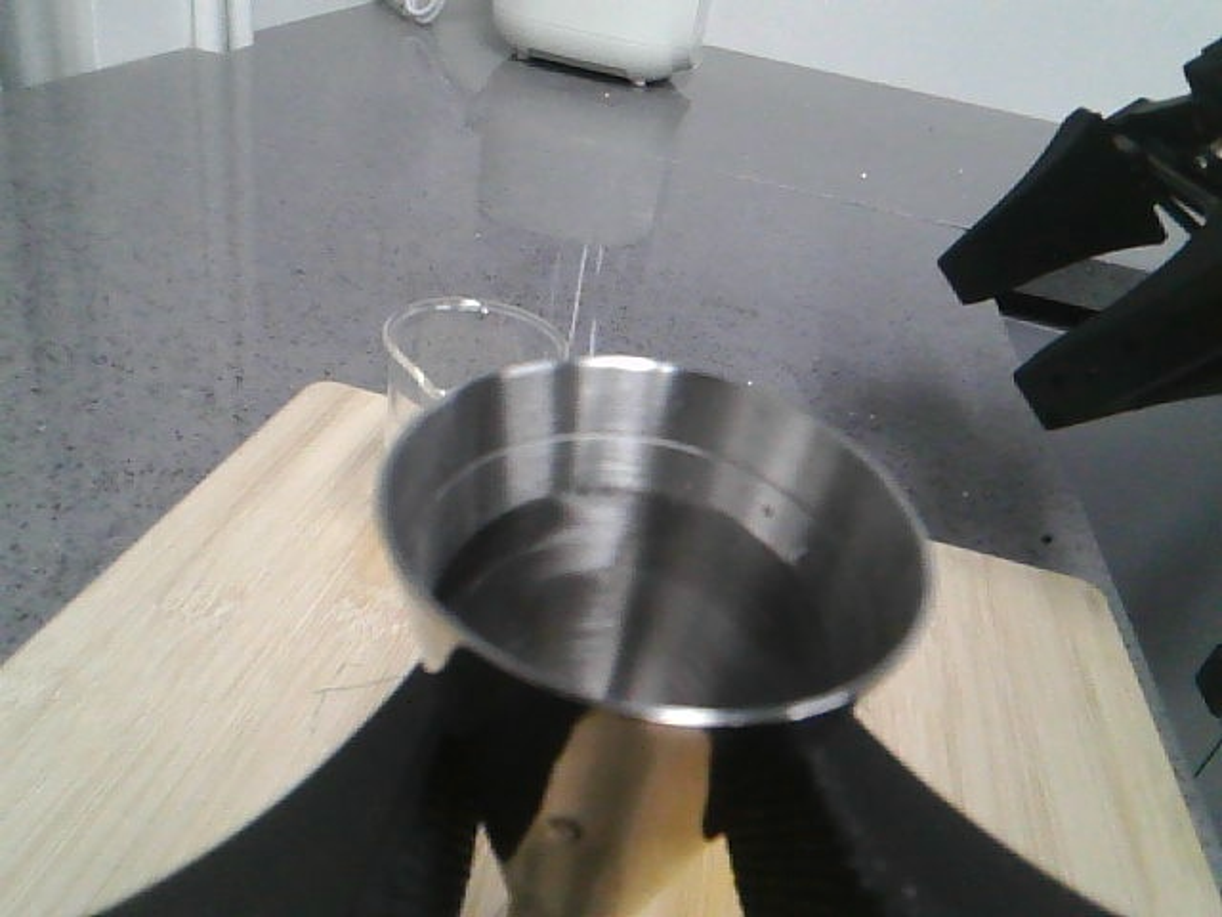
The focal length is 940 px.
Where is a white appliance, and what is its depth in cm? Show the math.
Position in the image: (634, 39)
Edge pixels: (510, 42), (699, 42)
Size in pixels = 699 - 510 = 189 px
Actual size ~ 18.6 cm
Depth = focal length * actual size / size in pixels = 940 * 18.6 / 189 = 92.5 cm
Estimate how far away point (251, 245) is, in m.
0.464
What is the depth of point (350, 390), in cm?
33.2
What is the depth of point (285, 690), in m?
0.218
